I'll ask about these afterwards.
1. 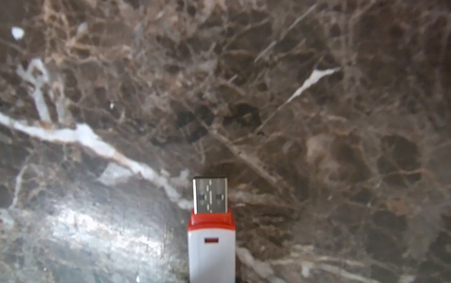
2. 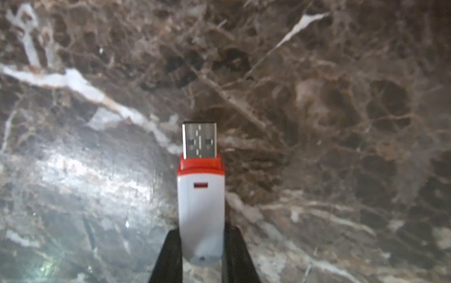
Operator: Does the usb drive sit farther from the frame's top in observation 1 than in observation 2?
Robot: Yes.
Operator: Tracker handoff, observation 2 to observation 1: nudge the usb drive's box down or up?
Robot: Down.
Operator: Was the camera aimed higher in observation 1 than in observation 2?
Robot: Yes.
